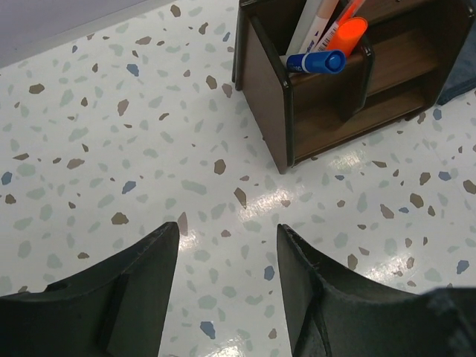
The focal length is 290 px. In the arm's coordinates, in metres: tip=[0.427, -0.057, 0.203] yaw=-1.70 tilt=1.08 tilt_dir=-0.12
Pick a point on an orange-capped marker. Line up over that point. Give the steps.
Orange-capped marker: at (349, 33)
Spot straight below the gripper: (235, 240)
Error right in the picture: about 0.089 m
Error up in the picture: about 0.150 m
Picture right, in the arm's axes = (cos(yaw), sin(yaw)) = (cos(-1.70), sin(-1.70)) = (-0.129, -0.992)
Picture up, in the arm's axes = (-sin(yaw), cos(yaw)) = (0.992, -0.129)
Move = error right * picture right + error up * picture up = 0.089 * (-0.129, -0.992) + 0.150 * (0.992, -0.129) = (0.137, -0.108) m
New position = tip + move = (0.427, -0.057) + (0.137, -0.108) = (0.564, -0.165) m
Length of the move = sqrt(0.137^2 + (-0.108)^2) = 0.174 m
Lined up to begin with (within 0.02 m)? 0.174 >= 0.02, so no
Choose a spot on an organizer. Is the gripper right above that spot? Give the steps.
Organizer: at (392, 78)
Spot straight below the gripper: (235, 240)
Error right in the picture: about 0.155 m
Error up in the picture: about 0.154 m
Picture right, in the arm's axes = (cos(yaw), sin(yaw)) = (cos(-1.70), sin(-1.70)) = (-0.129, -0.992)
Picture up, in the arm's axes = (-sin(yaw), cos(yaw)) = (0.992, -0.129)
Move = error right * picture right + error up * picture up = 0.155 * (-0.129, -0.992) + 0.154 * (0.992, -0.129) = (0.133, -0.174) m
New position = tip + move = (0.427, -0.057) + (0.133, -0.174) = (0.560, -0.231) m
Length of the move = sqrt(0.133^2 + (-0.174)^2) = 0.219 m
Lined up (within 0.02 m)? 0.219 >= 0.02, so no
